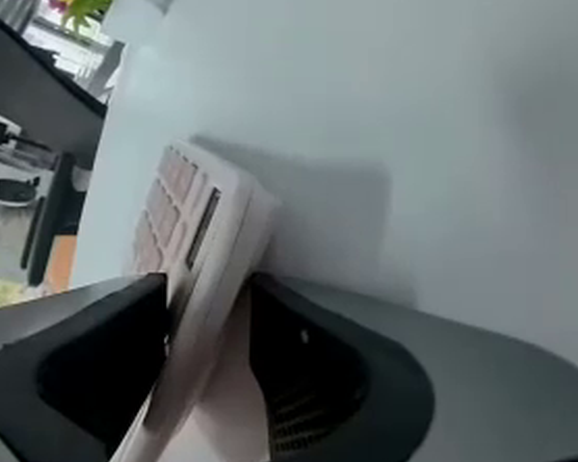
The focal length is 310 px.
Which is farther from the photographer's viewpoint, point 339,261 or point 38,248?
point 38,248

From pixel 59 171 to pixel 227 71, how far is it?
16.84 inches

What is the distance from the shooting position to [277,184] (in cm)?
12.7

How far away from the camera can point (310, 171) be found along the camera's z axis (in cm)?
11.6

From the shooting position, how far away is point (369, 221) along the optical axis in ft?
0.320

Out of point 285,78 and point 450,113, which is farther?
point 285,78

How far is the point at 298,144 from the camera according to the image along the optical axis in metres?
0.121

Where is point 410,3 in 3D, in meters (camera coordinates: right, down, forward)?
(0.046, -0.073, 0.090)

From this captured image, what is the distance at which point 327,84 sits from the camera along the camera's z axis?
0.114 m

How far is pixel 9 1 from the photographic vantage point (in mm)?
532

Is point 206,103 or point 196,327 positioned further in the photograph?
point 206,103

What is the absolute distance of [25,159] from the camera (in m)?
1.485

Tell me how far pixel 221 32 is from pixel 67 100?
592mm

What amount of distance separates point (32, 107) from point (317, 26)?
0.859 meters

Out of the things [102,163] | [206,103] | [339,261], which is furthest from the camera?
[102,163]

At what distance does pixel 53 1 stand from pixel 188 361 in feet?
1.302

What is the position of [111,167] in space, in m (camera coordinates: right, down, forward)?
(-0.203, -0.064, 0.320)

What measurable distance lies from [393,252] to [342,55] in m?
0.074

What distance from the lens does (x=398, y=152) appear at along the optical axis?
0.304 feet

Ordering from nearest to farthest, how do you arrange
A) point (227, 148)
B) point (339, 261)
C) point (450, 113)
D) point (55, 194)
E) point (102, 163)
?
1. point (450, 113)
2. point (339, 261)
3. point (227, 148)
4. point (102, 163)
5. point (55, 194)

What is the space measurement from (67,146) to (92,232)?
0.659 metres

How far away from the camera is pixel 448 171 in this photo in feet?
0.270

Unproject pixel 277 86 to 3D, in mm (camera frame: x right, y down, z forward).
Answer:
(-3, -65, 134)
